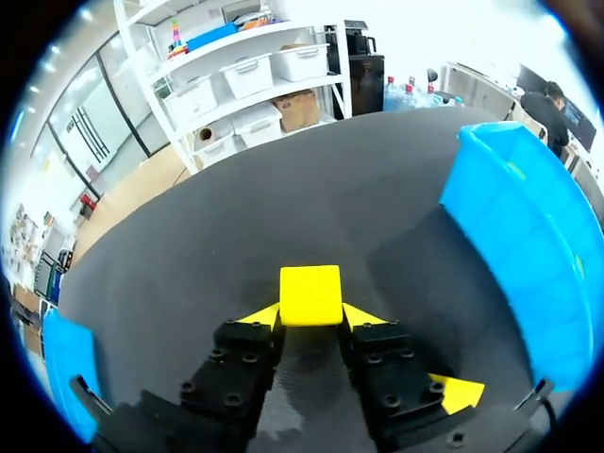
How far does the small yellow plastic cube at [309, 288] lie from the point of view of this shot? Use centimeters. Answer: Around 9.2cm
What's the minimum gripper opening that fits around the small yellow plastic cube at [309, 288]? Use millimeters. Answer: Around 29mm
